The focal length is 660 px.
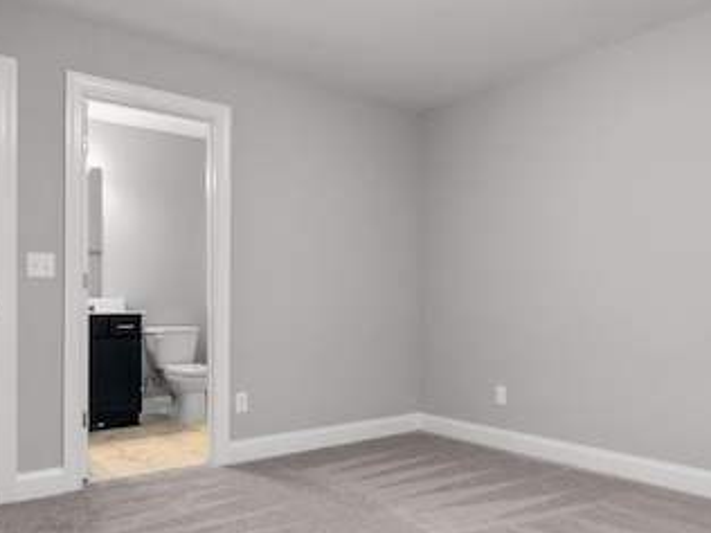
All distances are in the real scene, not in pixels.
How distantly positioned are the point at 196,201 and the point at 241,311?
8.02 ft

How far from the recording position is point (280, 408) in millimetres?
4290

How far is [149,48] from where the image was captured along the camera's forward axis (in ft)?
12.7

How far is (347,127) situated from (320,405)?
6.41 feet

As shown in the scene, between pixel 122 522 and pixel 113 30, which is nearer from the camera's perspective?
pixel 122 522

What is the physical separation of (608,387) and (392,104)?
2581 millimetres

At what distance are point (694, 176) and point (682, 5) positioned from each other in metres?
0.84

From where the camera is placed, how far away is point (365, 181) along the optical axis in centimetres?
478

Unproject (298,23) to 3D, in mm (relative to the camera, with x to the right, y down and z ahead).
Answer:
(-292, -1291, 3626)

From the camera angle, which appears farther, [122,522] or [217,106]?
[217,106]

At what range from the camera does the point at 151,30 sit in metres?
3.76

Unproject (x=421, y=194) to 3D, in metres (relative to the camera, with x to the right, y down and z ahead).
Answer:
(0.53, -0.55, 5.08)

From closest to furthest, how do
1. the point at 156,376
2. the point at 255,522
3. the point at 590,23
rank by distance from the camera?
the point at 255,522 < the point at 590,23 < the point at 156,376

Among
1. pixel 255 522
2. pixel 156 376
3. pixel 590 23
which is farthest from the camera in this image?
pixel 156 376

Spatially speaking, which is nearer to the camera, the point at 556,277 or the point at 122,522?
the point at 122,522

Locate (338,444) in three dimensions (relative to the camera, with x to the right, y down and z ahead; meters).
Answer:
(-0.10, 1.22, 4.48)

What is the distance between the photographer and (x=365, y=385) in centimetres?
470

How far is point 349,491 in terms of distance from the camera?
337 centimetres

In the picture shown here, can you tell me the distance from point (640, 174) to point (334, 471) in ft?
7.93

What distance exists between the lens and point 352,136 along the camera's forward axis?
15.5 ft

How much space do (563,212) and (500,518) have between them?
195 cm

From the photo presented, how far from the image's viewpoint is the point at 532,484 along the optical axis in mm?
3448

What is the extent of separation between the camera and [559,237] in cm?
403
